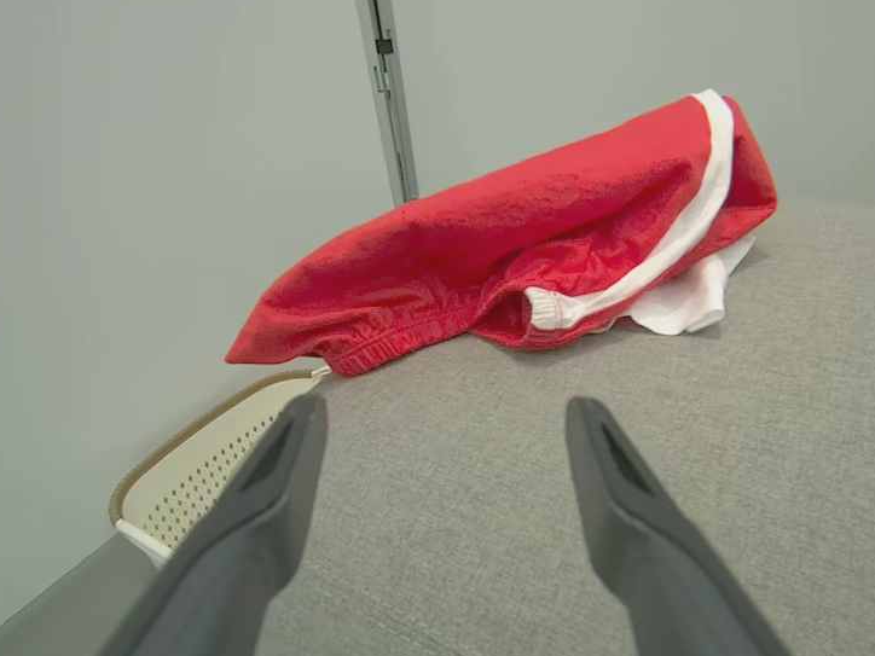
The distance between the lens and the garment at <517, 259> is 357 mm.
The real-world width of the garment at <517, 259> is close to 105 mm.
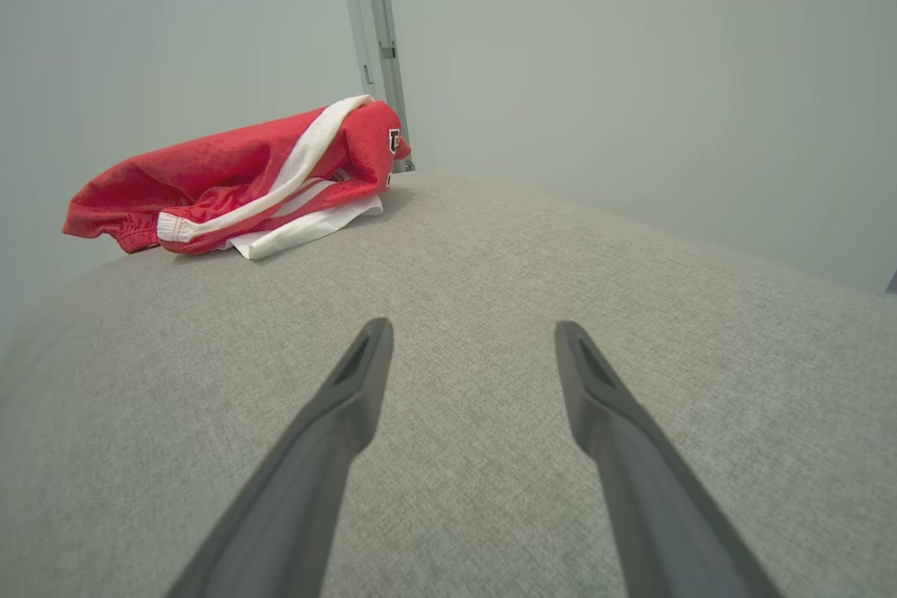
The distance between the lens and the garment is 354 mm.
